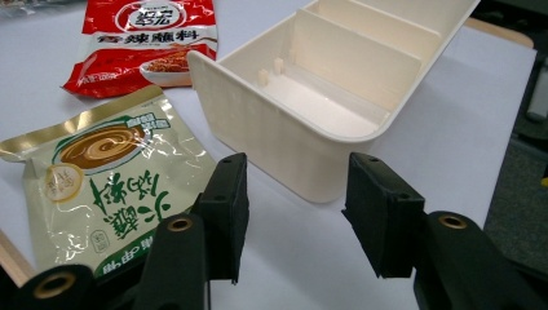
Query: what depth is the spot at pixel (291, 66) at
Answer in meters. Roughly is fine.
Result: 0.30 meters
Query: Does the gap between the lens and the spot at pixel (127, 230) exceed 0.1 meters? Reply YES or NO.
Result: YES
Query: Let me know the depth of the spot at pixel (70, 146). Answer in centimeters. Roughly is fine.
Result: 21 centimeters
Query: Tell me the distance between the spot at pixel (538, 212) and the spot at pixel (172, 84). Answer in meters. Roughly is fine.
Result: 1.25 meters
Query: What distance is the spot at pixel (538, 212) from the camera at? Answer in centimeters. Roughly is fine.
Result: 96 centimeters
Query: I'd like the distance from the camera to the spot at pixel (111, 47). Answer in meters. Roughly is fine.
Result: 0.30 meters
